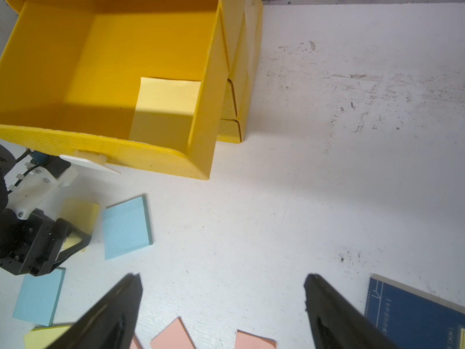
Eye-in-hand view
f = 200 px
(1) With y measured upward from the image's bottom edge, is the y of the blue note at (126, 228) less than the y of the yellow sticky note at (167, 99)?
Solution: yes
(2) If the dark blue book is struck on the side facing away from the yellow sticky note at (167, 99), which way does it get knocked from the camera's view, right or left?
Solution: left
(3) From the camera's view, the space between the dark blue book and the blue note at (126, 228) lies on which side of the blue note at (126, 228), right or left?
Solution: right
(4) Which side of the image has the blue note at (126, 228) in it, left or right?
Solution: left
